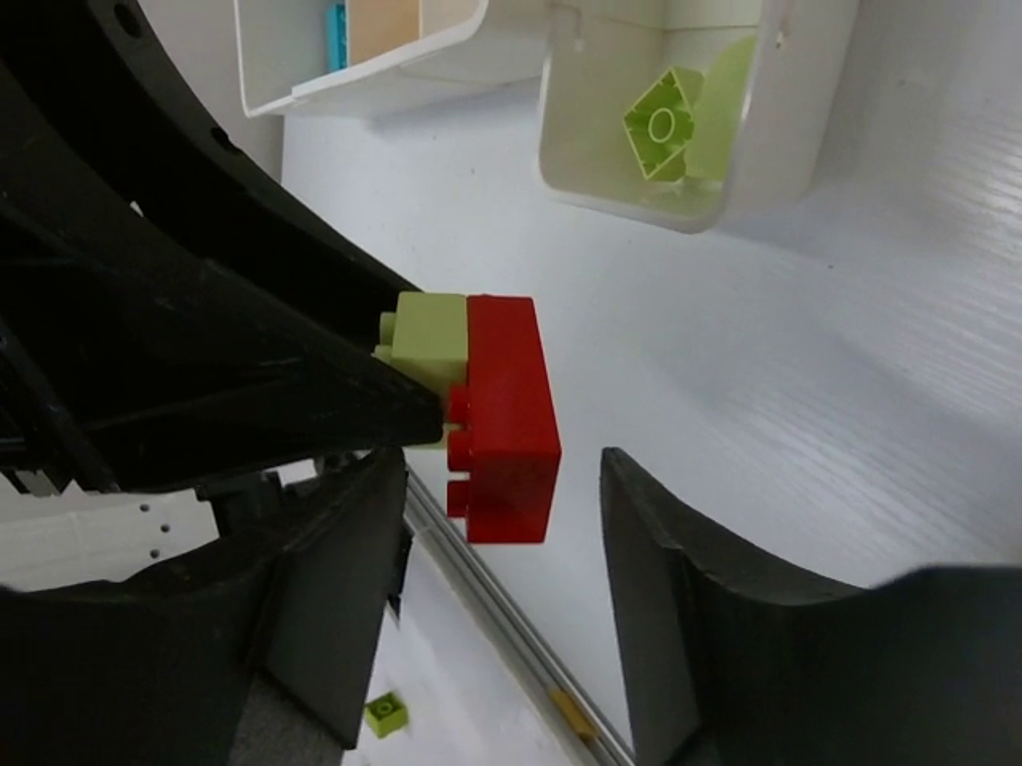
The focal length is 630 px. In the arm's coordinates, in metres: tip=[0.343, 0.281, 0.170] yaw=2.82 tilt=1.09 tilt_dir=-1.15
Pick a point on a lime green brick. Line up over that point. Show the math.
Lime green brick: pixel (423, 339)
Spot straight below the gripper: (500, 458)
Gap right in the image ≈ -0.025 m
Gap up in the image ≈ 0.027 m
Image right, in the arm's axes = (cos(yaw), sin(yaw)) = (cos(2.82), sin(2.82)) = (-0.949, 0.316)
Image up, in the arm's axes = (-sin(yaw), cos(yaw)) = (-0.316, -0.949)
Move = gap right * image right + gap up * image up = -0.025 * (-0.949, 0.316) + 0.027 * (-0.316, -0.949) = (0.015, -0.034) m
Target = tip + move = (0.343, 0.281) + (0.015, -0.034) = (0.358, 0.247) m
Distance to move = sqrt(0.015^2 + (-0.034)^2) = 0.037 m
Lined up already (within 0.02 m)? 0.037 >= 0.02, so no
